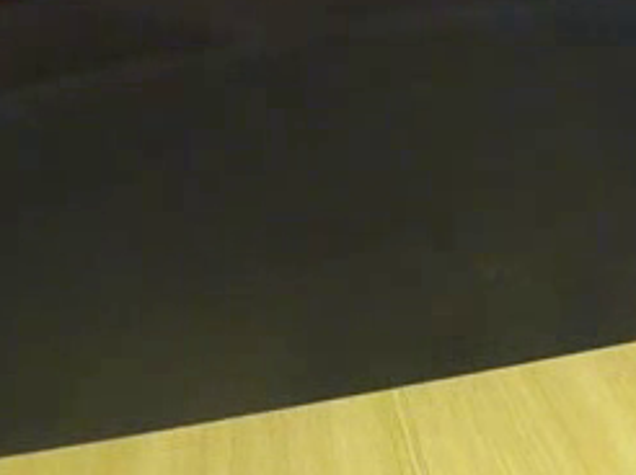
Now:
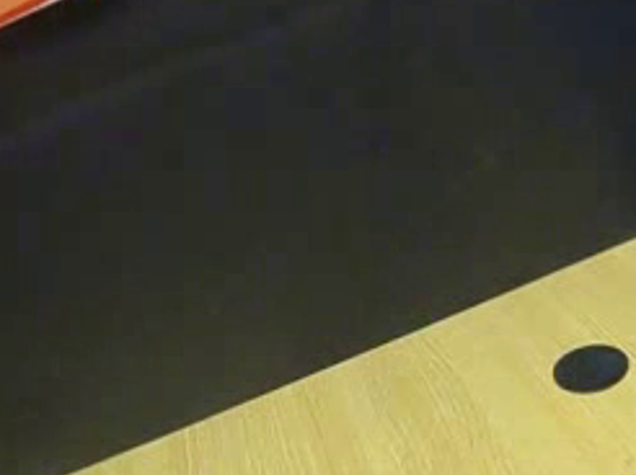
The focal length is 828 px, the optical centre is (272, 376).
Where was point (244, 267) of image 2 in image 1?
[548, 235]
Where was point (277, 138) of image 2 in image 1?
out of view
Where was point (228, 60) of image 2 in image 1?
[633, 14]
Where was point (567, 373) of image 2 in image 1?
out of view
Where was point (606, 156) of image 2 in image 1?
out of view
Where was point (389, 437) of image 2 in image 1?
out of view
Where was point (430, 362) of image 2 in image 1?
out of view
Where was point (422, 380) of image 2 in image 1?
out of view
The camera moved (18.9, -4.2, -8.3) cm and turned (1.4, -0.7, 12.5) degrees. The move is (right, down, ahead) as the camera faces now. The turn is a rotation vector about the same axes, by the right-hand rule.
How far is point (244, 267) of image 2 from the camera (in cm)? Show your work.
Match in image 1: (548, 235)
Lens distortion: too large to triangulate
Estimated depth ≈ 61.9 cm
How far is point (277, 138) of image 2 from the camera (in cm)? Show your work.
Match in image 1: out of view, so can't triangulate
Estimated depth ≈ 54.8 cm
